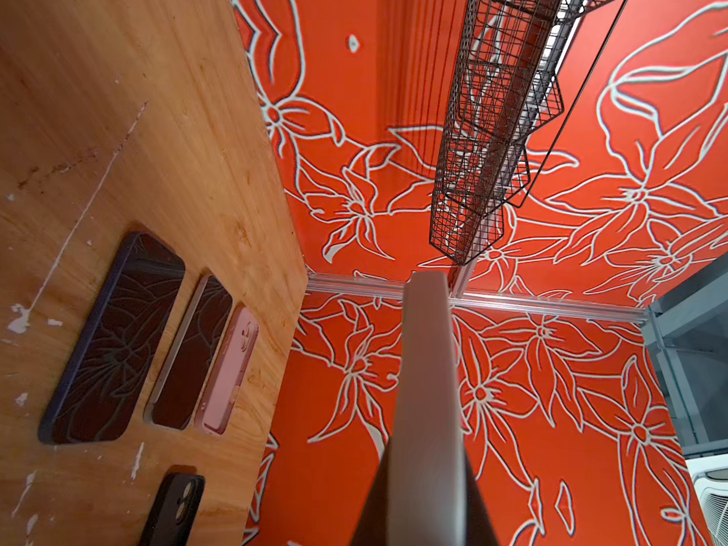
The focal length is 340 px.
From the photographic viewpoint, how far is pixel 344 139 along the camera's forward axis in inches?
22.68

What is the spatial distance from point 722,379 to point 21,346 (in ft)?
11.482

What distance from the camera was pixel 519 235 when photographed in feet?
2.266

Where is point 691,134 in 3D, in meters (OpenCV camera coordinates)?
(0.505, -0.200, 0.441)

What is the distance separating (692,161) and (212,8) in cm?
70.9

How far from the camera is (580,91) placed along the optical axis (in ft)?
1.348

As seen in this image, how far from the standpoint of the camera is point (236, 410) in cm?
54.7

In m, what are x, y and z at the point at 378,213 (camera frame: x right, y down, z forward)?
(0.035, -0.119, 0.711)

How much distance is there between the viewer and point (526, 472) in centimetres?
70.7

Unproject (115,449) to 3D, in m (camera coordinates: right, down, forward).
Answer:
(-0.200, 0.135, 0.319)

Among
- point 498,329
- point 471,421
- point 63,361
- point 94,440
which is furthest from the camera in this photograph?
point 498,329

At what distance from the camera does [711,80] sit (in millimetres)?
381

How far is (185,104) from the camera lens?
1.143 ft

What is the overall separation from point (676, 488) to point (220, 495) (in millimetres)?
914

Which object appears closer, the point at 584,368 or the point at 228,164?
the point at 228,164

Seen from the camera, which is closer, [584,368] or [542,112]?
[542,112]

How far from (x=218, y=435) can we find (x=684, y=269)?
0.982 meters

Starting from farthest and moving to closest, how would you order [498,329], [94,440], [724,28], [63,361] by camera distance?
[498,329], [724,28], [94,440], [63,361]

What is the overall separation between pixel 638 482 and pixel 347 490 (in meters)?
0.638

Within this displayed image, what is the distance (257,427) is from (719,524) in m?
2.421

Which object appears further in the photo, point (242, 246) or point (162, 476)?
point (242, 246)

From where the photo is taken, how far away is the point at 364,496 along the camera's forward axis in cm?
71.4

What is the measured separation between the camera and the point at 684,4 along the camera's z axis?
1.079 feet
